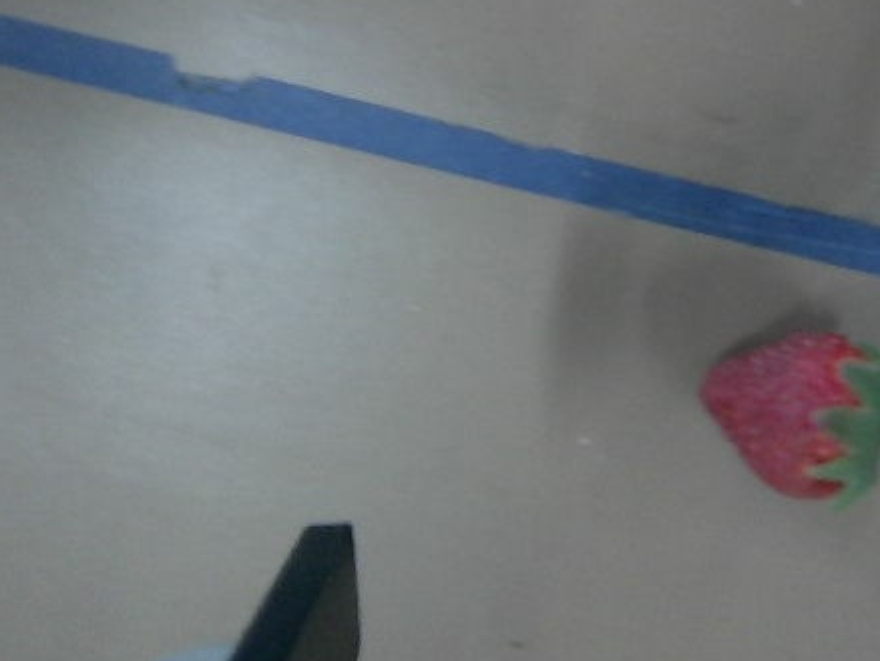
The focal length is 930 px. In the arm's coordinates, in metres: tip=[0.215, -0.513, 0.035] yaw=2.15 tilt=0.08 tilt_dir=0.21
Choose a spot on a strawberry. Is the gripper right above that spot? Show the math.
Strawberry: pixel (798, 402)
Where the gripper would land: (627, 443)
Error right in the image ≈ 0.030 m
Error up in the image ≈ 0.019 m
Image right, in the arm's axes = (cos(yaw), sin(yaw)) = (cos(2.15), sin(2.15)) = (-0.547, 0.837)
Image up, in the arm's axes = (-sin(yaw), cos(yaw)) = (-0.837, -0.547)
Move = error right * image right + error up * image up = 0.030 * (-0.547, 0.837) + 0.019 * (-0.837, -0.547) = (-0.032, 0.015) m
Target = tip + move = (0.215, -0.513) + (-0.032, 0.015) = (0.183, -0.498) m
Length of the move = sqrt((-0.032)^2 + 0.015^2) = 0.035 m
Lined up (within 0.02 m)? 0.035 >= 0.02, so no
